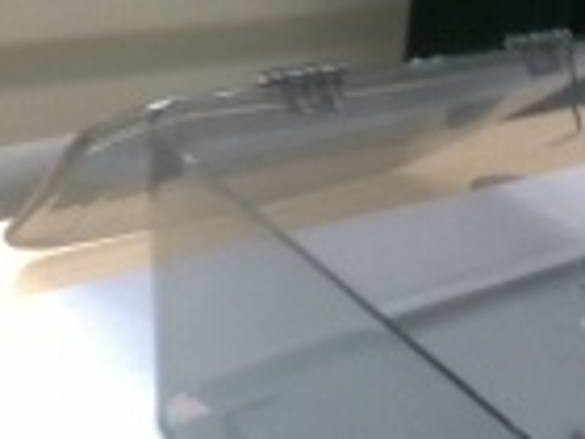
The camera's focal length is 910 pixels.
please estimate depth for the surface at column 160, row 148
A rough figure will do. 228 mm
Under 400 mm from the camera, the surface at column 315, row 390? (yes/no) yes
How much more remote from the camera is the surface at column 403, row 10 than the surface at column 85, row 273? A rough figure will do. 1499 mm
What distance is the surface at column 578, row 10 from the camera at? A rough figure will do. 1440 mm
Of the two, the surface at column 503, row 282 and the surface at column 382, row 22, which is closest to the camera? the surface at column 503, row 282
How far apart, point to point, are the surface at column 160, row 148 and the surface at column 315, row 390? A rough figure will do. 77 mm
